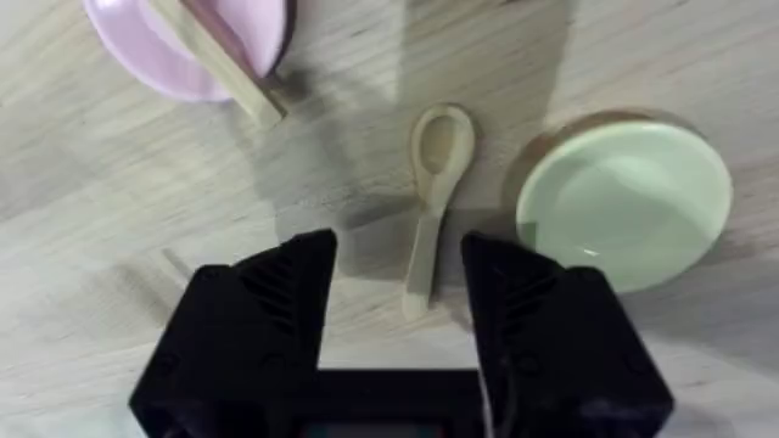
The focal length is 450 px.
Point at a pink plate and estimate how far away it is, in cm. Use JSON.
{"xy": [156, 59], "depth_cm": 17.8}
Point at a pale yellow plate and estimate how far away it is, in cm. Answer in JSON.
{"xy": [623, 201], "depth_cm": 18.4}
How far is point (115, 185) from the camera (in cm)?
21.9
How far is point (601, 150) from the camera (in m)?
0.174
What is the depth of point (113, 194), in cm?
22.2
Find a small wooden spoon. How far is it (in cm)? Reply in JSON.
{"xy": [432, 196], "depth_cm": 19.7}
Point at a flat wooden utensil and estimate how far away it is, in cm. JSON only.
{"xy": [220, 55], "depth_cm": 16.5}
